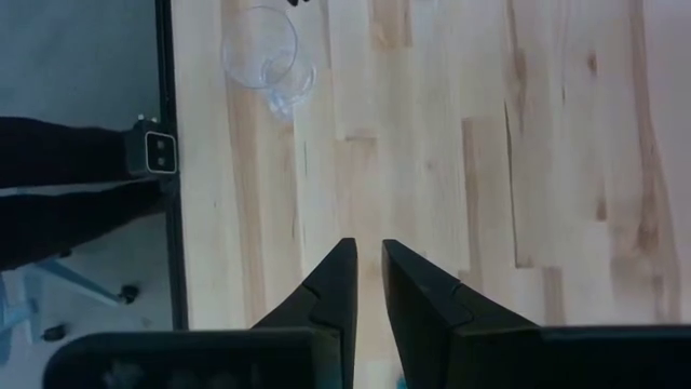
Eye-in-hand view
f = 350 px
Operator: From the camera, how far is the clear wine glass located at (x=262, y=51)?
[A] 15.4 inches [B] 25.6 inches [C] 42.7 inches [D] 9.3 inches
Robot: A
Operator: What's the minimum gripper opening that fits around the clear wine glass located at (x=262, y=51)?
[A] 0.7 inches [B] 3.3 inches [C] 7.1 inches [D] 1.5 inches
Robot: B
